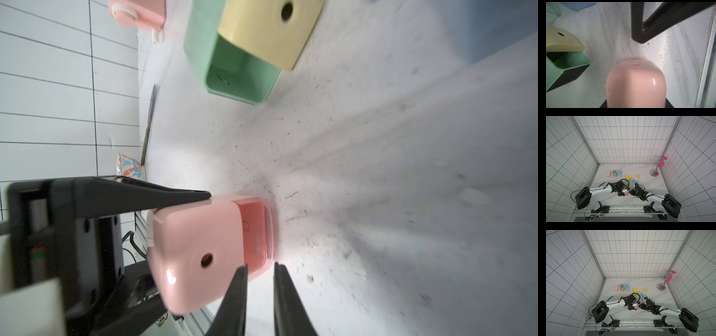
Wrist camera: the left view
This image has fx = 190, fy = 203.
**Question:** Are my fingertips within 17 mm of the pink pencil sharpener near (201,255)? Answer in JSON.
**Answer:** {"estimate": false}

